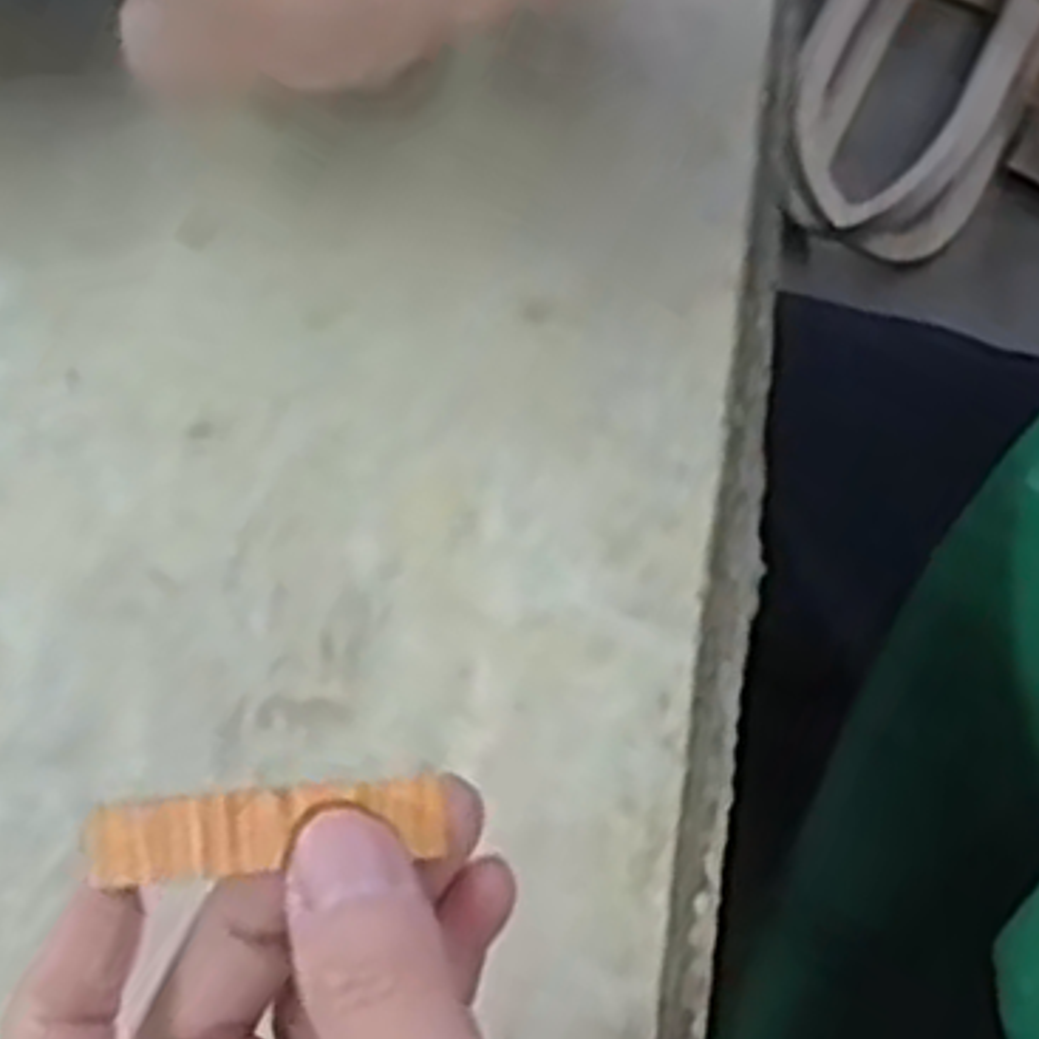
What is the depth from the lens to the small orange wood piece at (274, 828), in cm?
28.6
